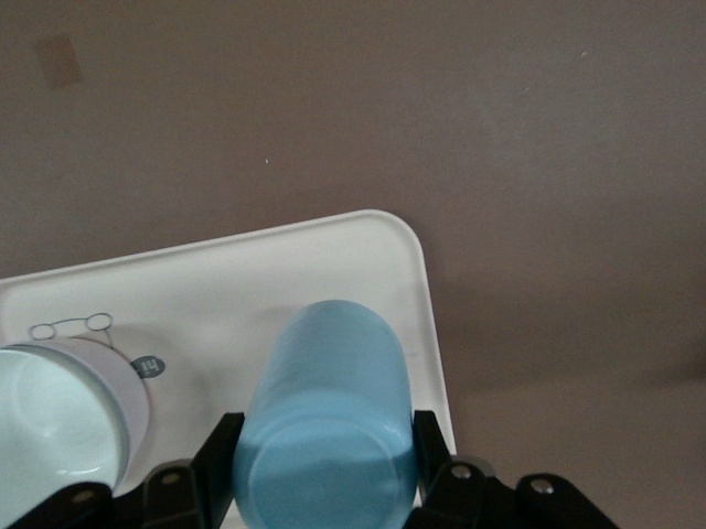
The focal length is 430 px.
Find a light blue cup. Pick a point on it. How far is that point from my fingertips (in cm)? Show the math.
Where the fingertips would meet: pixel (329, 430), depth ≈ 16.4 cm
Light blue cup: pixel (324, 460), depth ≈ 12.0 cm
Ahead = object depth - fingertip depth = 12.0 - 16.4 = -4.4 cm
Right of the fingertips ≈ 0.1 cm
Down from the fingertips ≈ -0.8 cm
Distance = sqrt(ahead^2 + right^2 + down^2) = sqrt((-4.4)^2 + 0.1^2 + (-0.8)^2) = 4.5 cm
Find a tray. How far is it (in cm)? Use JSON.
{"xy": [204, 308], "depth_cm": 28.6}
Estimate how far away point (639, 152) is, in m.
0.271
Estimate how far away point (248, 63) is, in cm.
26.6
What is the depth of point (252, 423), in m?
0.126
